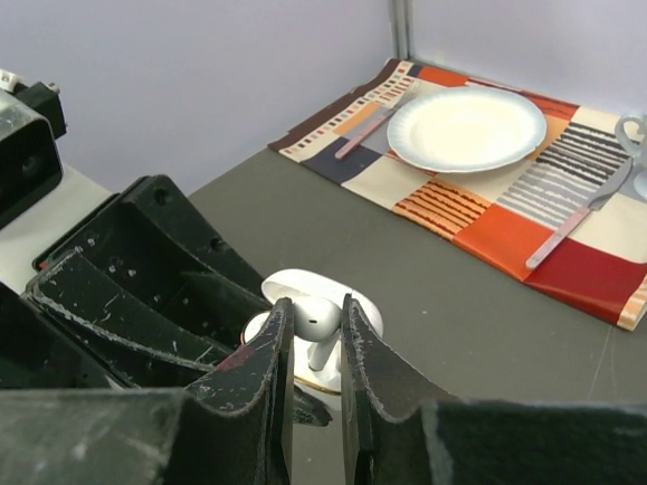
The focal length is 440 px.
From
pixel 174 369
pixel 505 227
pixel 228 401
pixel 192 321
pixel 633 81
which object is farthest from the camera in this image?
pixel 633 81

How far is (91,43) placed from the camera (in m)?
0.544

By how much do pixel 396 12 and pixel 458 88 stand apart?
0.262 m

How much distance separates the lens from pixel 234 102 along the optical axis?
70.2cm

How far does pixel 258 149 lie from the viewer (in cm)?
77.0

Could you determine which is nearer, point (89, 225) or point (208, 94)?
point (89, 225)

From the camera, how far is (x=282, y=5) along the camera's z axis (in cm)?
67.9

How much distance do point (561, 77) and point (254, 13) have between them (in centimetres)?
47.9

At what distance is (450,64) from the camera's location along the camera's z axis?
2.700ft

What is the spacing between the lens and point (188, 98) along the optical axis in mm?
653

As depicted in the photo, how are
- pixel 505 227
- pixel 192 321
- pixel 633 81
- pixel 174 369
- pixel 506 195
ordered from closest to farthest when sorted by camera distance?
pixel 174 369
pixel 192 321
pixel 505 227
pixel 506 195
pixel 633 81

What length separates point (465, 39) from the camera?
0.767 m

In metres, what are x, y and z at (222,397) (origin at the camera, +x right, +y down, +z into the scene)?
(-0.016, 0.025, 0.071)

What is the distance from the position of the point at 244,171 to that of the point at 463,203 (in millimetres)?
341

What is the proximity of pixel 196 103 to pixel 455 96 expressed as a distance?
390 mm

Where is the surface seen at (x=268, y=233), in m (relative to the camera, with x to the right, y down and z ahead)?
(-0.073, -0.012, 0.588)

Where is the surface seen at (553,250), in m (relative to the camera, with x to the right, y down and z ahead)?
(0.252, 0.009, 0.472)

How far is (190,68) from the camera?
2.085 feet

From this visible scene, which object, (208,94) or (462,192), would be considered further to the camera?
(208,94)

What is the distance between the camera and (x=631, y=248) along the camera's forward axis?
45.1cm

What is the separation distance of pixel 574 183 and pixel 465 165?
5.33 inches

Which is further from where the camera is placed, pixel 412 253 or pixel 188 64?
pixel 188 64

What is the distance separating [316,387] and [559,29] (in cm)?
68.6
